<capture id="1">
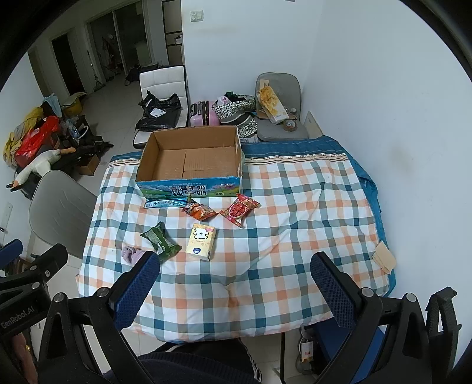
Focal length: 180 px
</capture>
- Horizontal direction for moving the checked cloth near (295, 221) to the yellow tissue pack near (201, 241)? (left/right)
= left
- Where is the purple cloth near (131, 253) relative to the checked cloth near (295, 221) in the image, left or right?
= left
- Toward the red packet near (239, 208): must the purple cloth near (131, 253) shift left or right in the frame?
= right
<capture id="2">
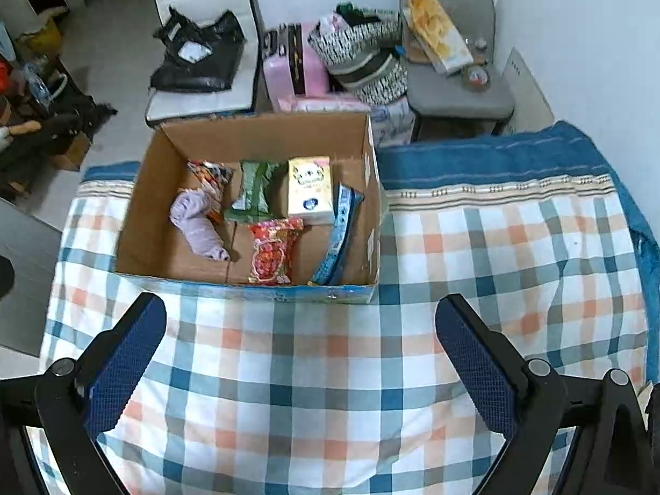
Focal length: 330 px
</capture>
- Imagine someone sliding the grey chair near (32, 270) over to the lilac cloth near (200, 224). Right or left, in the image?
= right
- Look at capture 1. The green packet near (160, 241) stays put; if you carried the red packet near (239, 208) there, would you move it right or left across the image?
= left
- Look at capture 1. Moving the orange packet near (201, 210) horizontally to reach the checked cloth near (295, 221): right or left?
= right
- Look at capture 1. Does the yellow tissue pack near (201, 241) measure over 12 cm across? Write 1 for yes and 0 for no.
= 0
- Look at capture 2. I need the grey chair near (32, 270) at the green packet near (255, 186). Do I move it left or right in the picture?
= right
